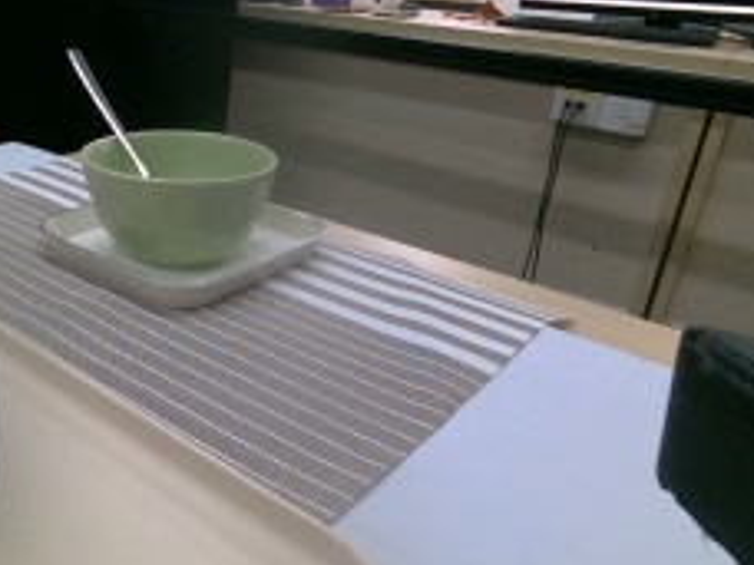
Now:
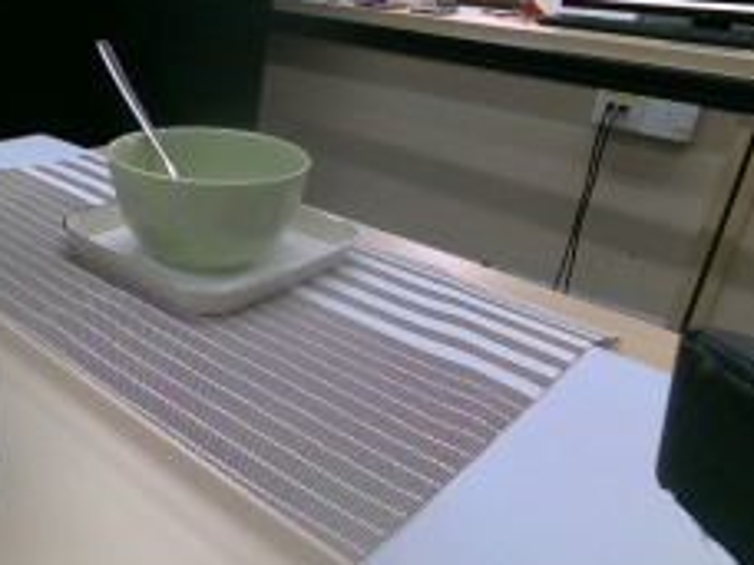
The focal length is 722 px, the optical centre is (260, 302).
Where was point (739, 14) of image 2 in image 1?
[687, 13]
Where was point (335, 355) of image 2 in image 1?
[305, 341]
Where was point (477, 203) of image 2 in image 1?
[444, 201]
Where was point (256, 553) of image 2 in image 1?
[235, 519]
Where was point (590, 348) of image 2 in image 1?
[544, 328]
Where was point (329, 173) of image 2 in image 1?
[296, 173]
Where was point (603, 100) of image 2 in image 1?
[561, 98]
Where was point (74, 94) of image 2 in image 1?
[45, 102]
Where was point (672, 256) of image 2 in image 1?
[632, 246]
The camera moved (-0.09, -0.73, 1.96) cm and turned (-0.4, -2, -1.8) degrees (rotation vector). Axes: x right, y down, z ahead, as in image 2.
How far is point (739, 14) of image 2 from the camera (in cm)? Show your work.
Match in image 1: (687, 13)
Lens distortion: small
Without the rotation = (687, 13) rotated by (0.4, 2, 1.8) degrees = (732, 15)
Disparity in x = 732 − 739 = -7 px, too small to triangulate
Estimated depth ≈ 150.5 cm
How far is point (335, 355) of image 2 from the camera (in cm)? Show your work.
Match in image 1: (305, 341)
Lens distortion: small
Without the rotation = (305, 341) rotated by (0.4, 2, 1.8) degrees = (329, 338)
Disparity in y = 338 − 355 = -17 px
Pixels from centre = 338 − 302 = 36 px
Depth = (focal length × move down − pixels from centre × move ahead) / disparity = (722 × (-0.73) − 36 × 1.96) / (-17) = (-527.06 − 70.56) / (-17) = -597.62 / (-17) = 35.2 cm
